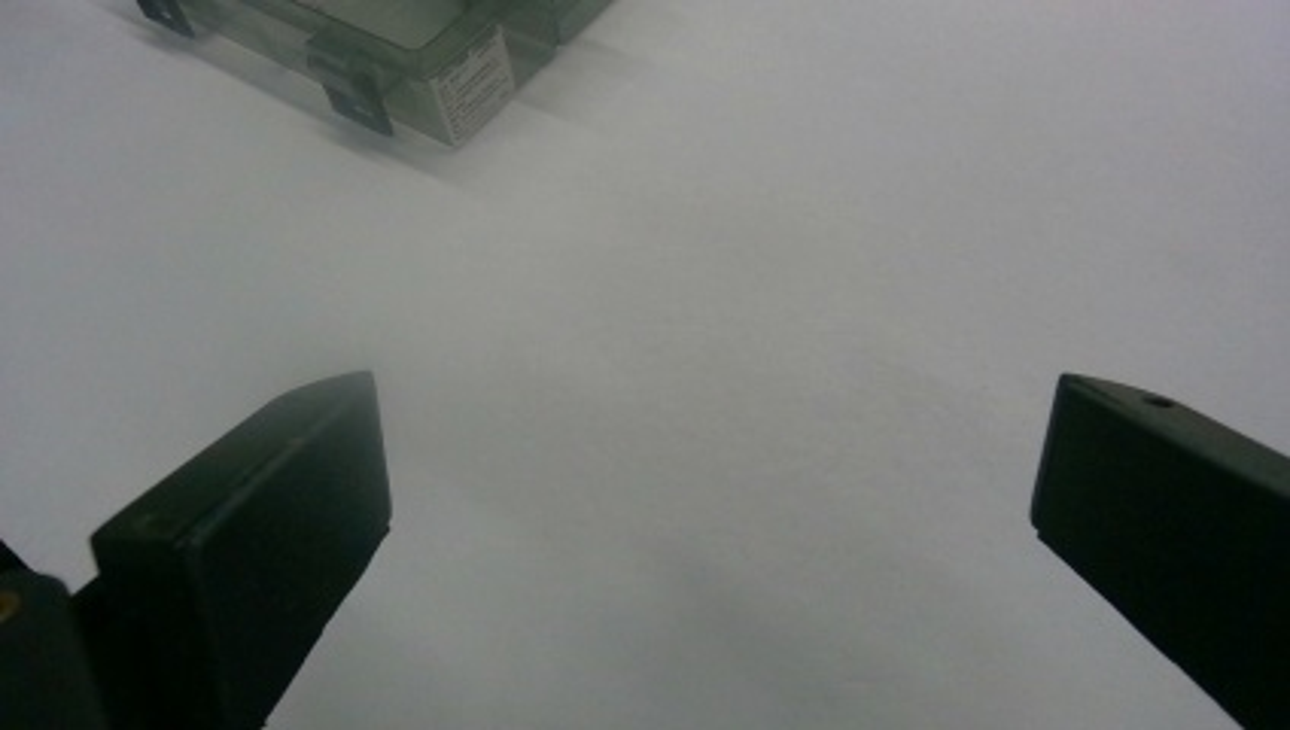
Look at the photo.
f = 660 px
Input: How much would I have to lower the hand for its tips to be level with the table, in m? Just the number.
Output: 0.068
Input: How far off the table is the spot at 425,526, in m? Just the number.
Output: 0.000
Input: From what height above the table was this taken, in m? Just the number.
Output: 0.171
